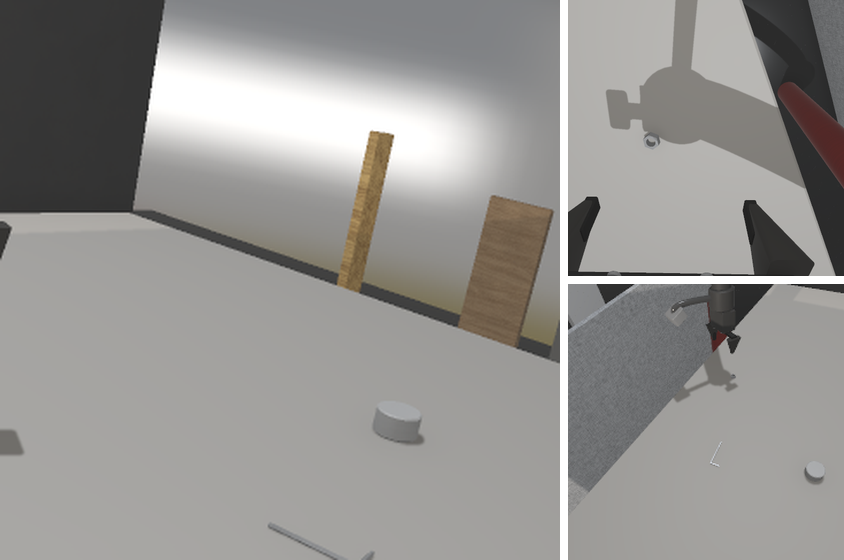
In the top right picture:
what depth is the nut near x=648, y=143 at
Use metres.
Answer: 0.218 metres
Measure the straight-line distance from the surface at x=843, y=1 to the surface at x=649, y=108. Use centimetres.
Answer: 74.7 centimetres
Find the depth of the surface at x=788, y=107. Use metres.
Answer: 0.948 metres
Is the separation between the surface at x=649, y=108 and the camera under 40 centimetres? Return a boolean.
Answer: true
